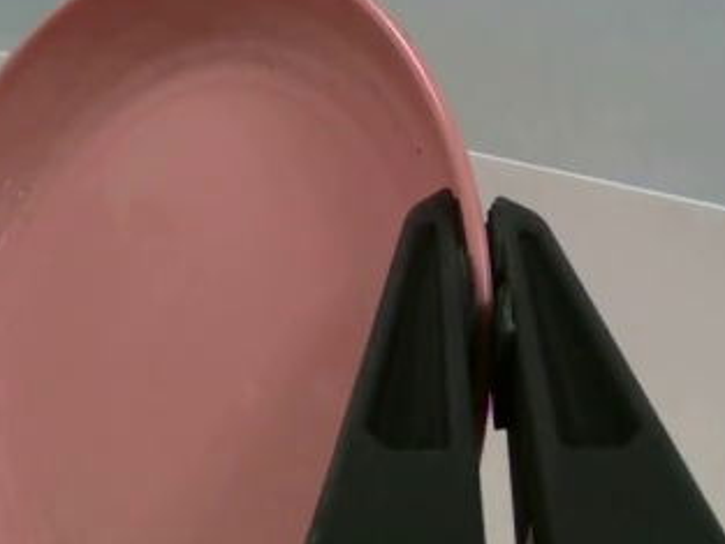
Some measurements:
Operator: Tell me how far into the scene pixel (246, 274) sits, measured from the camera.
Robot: Somewhere near 6.3 in.
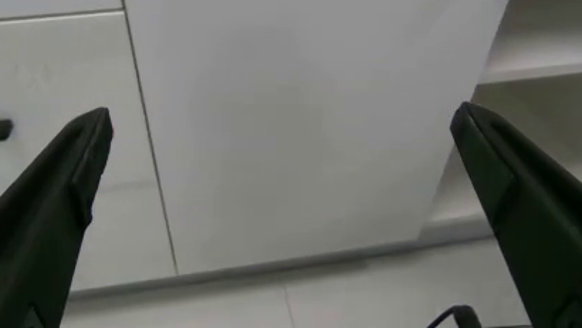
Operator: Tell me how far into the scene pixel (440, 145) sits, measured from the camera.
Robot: Somewhere near 25.0 in.
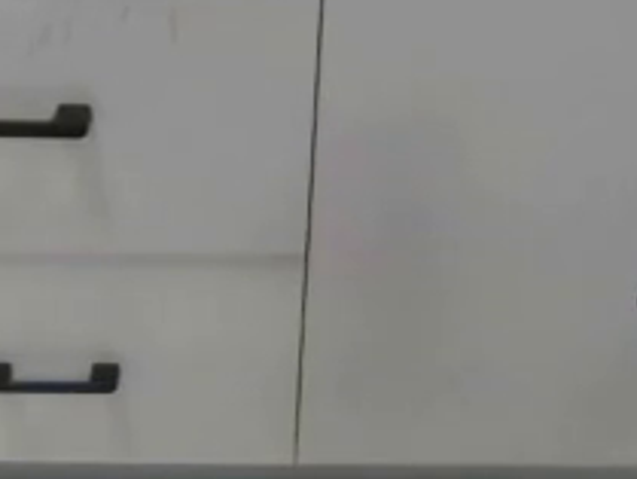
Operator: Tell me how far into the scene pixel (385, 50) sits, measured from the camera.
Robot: Somewhere near 23.7 in.
